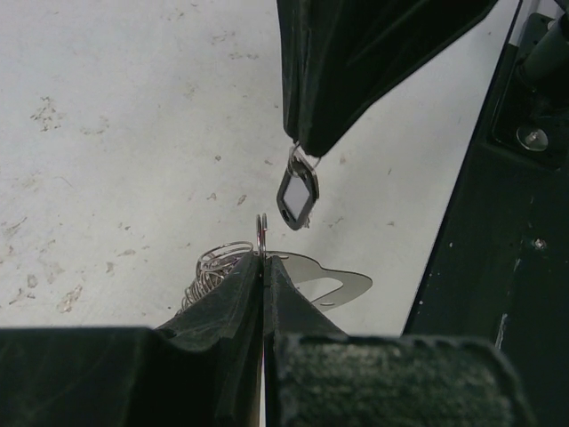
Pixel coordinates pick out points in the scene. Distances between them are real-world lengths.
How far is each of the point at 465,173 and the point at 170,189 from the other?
26.0cm

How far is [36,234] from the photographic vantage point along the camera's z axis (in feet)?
0.948

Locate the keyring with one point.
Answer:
(328, 283)

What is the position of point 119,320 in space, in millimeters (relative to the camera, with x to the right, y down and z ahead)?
(-117, 76, 269)

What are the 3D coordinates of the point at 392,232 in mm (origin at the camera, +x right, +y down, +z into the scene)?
(89, 16, 318)

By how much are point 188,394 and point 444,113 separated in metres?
0.387

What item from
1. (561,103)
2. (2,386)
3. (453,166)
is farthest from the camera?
(561,103)

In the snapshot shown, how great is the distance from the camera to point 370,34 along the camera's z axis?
124 mm

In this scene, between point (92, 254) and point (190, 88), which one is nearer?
point (92, 254)

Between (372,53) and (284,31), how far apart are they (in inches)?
1.24

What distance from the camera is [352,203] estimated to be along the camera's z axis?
32.6 centimetres

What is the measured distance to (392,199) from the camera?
13.04 inches

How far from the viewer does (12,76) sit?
348mm

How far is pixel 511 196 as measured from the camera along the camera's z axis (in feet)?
1.126

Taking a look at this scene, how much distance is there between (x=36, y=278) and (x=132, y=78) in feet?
0.648

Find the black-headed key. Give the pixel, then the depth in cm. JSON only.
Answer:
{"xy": [297, 197], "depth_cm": 18.1}

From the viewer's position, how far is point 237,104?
0.357 metres

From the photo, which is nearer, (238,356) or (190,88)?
(238,356)

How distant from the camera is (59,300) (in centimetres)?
27.1
